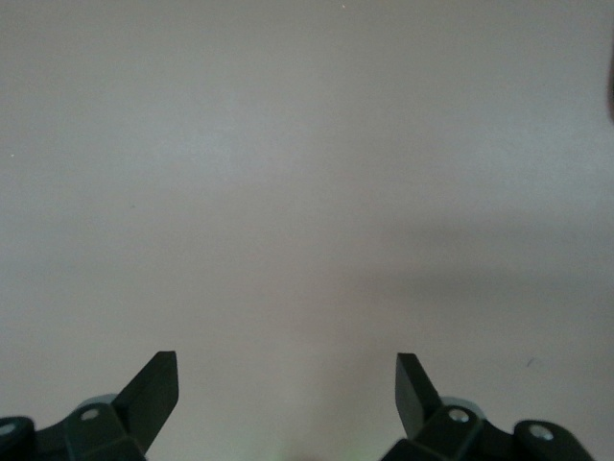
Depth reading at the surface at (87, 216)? 666 mm
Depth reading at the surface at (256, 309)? 672 mm
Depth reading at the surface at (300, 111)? 616 mm
